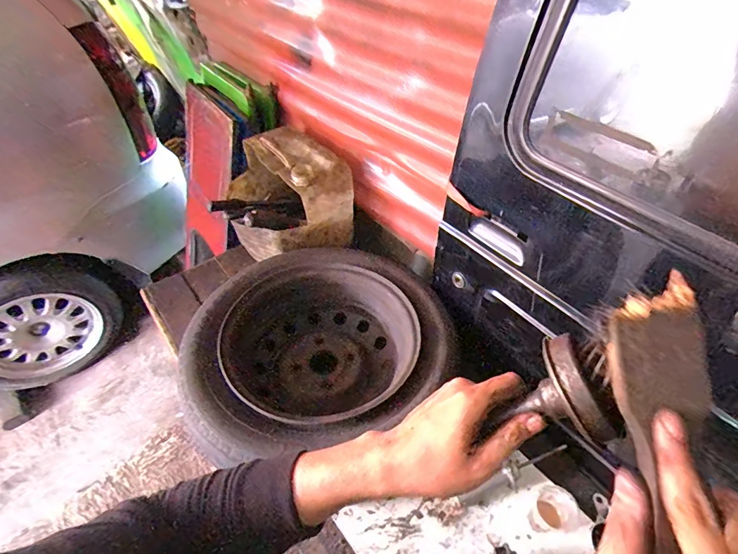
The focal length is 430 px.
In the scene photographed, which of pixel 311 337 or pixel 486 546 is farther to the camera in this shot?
pixel 311 337

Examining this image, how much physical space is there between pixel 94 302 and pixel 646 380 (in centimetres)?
186.6

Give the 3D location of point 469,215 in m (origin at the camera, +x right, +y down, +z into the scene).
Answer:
(0.181, -0.111, 0.769)

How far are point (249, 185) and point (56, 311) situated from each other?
952 mm

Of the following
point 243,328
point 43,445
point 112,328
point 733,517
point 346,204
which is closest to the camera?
point 733,517

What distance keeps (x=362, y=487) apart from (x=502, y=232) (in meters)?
0.518

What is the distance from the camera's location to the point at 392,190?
1.095 m

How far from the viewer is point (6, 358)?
1554 mm

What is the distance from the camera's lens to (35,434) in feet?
5.185

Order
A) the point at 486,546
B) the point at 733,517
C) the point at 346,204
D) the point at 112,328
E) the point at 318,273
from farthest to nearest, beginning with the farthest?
the point at 112,328 > the point at 346,204 > the point at 318,273 > the point at 486,546 > the point at 733,517

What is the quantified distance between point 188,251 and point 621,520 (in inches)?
68.30

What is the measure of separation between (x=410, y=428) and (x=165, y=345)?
1.771 m

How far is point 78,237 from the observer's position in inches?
60.53

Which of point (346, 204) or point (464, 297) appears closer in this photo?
point (464, 297)

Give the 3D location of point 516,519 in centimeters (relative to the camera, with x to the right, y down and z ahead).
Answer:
(26.4, 43.2, 76.0)

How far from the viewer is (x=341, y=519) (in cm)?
75.0

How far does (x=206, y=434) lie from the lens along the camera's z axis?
0.686 metres

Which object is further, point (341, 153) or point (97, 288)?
point (97, 288)

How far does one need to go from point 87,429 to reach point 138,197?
0.896m

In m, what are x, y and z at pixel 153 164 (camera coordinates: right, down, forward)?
(-0.829, -0.434, 1.641)

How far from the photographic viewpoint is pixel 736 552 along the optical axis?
8.56 inches

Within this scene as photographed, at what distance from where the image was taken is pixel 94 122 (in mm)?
1419

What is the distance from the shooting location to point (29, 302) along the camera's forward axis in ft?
4.861
